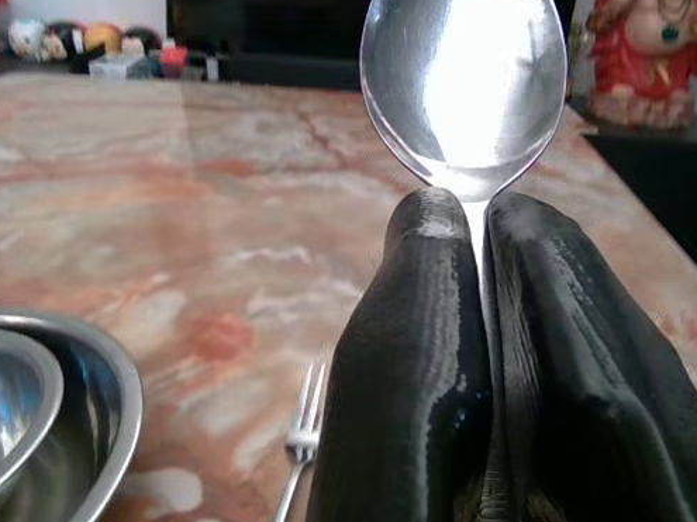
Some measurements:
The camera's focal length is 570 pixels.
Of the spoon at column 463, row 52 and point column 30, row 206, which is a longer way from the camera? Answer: point column 30, row 206
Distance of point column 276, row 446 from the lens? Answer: 27.0 centimeters
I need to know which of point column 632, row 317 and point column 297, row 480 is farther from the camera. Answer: point column 297, row 480
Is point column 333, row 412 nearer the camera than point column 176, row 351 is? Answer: yep
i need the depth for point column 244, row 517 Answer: 23.9 centimeters
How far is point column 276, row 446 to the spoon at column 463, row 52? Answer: 21.1 centimeters
